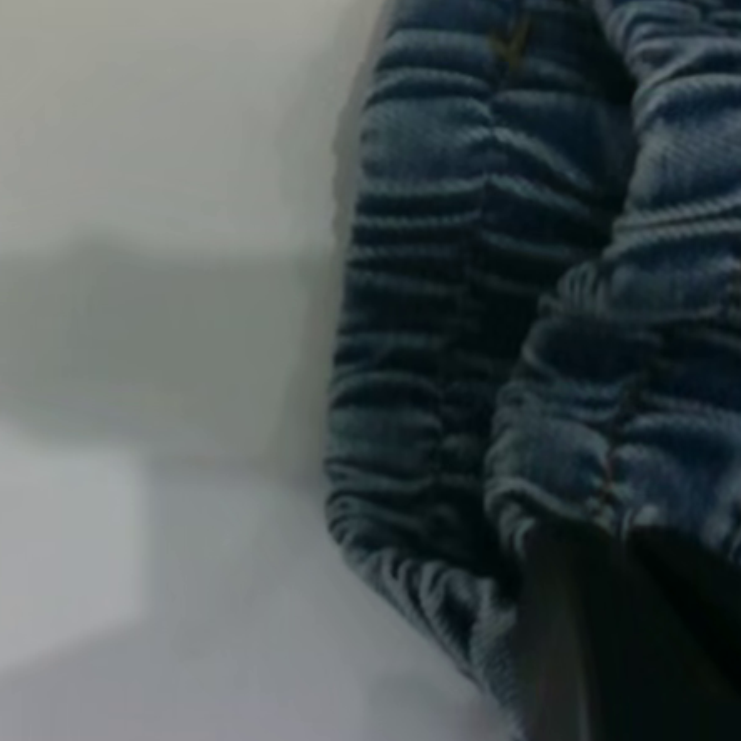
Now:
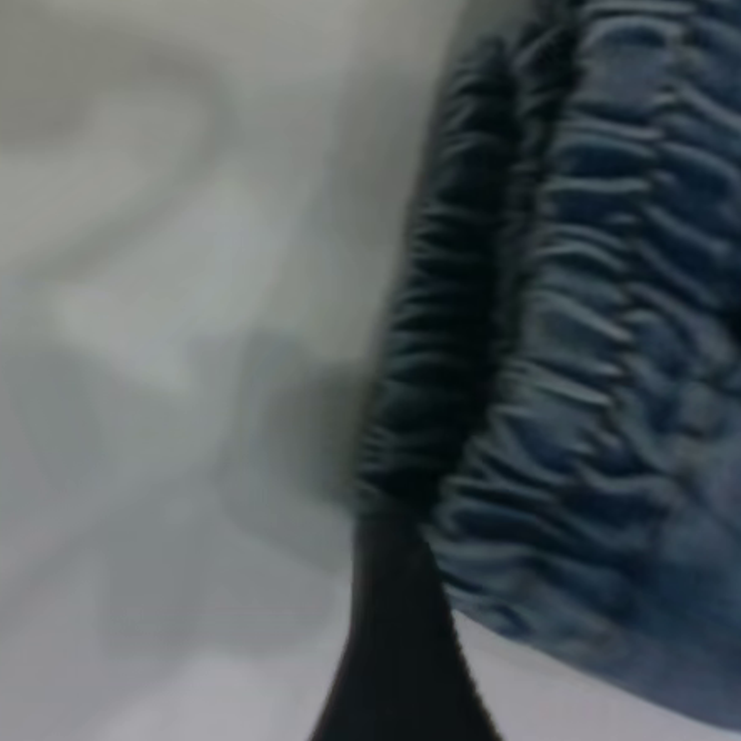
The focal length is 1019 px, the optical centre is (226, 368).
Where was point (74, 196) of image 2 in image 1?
out of view
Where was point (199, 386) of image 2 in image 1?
out of view
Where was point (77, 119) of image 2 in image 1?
out of view
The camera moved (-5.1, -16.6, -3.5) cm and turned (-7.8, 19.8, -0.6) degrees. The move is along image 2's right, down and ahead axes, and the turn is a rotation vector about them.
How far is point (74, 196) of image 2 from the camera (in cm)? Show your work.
Same point in image 1: out of view, so can't triangulate
Estimated depth ≈ 19.4 cm
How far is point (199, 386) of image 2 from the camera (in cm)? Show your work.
Same point in image 1: out of view, so can't triangulate
Estimated depth ≈ 20.8 cm
